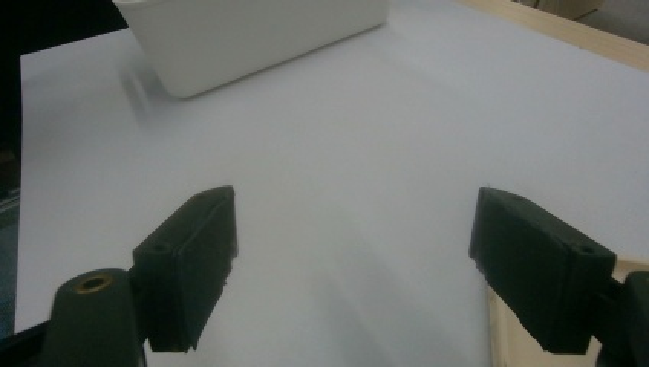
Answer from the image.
[request] Report the depth value at the surface at (286, 173). (Unit: centimeters) A rough figure will do.
[reply] About 25cm.
[request] Report the depth value at the surface at (392, 228). (Unit: centimeters) A rough figure will do.
[reply] About 21cm.
[request] Report the depth value at the white mat at (345, 115). (Unit: centimeters) A rough figure will do.
[reply] About 29cm.
[request] Report the depth value at the surface at (363, 219). (Unit: centimeters) A rough figure will do.
[reply] About 22cm.
[request] Report the depth value at the surface at (407, 130). (Unit: centimeters) A rough figure will do.
[reply] About 27cm.
[request] Report the depth value at the surface at (461, 132). (Unit: centimeters) A rough figure will do.
[reply] About 26cm.
[request] Checking: how far is the surface at (539, 87) from my camera right now, in centimeters? A rough figure will do.
[reply] About 29cm.
